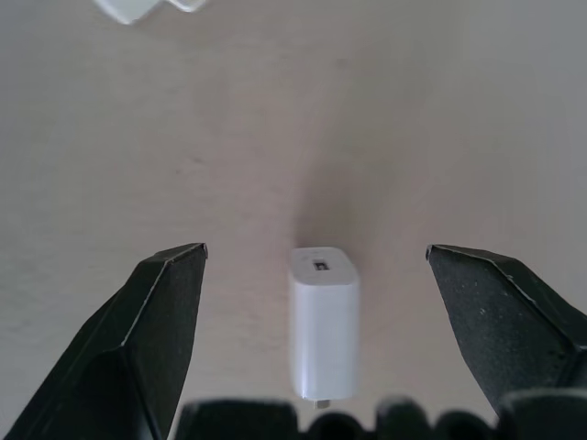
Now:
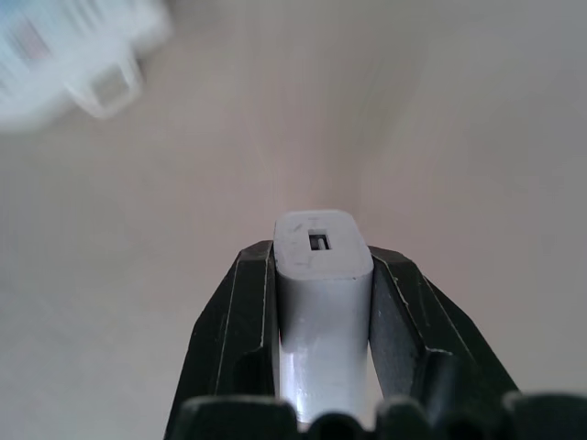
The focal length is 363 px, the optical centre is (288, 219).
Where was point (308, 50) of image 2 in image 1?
[315, 48]
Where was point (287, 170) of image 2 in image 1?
[293, 155]
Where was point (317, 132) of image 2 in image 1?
[321, 121]
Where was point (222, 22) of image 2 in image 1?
[239, 19]
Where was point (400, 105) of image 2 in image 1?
[394, 100]
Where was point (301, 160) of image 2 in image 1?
[306, 146]
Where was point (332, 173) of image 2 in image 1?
[334, 159]
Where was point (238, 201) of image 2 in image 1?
[248, 182]
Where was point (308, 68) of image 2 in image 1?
[314, 63]
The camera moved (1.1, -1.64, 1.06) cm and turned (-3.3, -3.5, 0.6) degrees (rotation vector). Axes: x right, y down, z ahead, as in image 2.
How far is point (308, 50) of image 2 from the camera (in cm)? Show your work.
In image 1: (315, 48)
Lens distortion: small
Corrected for the turn = (315, 48) rotated by (3.3, 3.5, -0.6) degrees = (337, 20)
Shift in y = 20 − 50 = -30 px
Pixels from centre = 20 − 219 = -199 px
Depth = (focal length × move down − pixels from centre × move ahead) ÷ shift = (363 × (-1.64) − (-199) × 1.06) ÷ (-30) = (-595.32 − (-210.94)) ÷ (-30) = -384.38 ÷ (-30) = 12.8 cm
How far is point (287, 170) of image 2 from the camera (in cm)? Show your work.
In image 1: (293, 155)
Lens distortion: small
Corrected for the turn = (293, 155) rotated by (3.3, 3.5, -0.6) degrees = (315, 133)
Shift in y = 133 − 170 = -37 px
Pixels from centre = 133 − 219 = -86 px
Depth = (focal length × move down − pixels from centre × move ahead) ÷ shift = (363 × (-1.64) − (-86) × 1.06) ÷ (-37) = (-595.32 − (-91.16)) ÷ (-37) = -504.16 ÷ (-37) = 13.6 cm
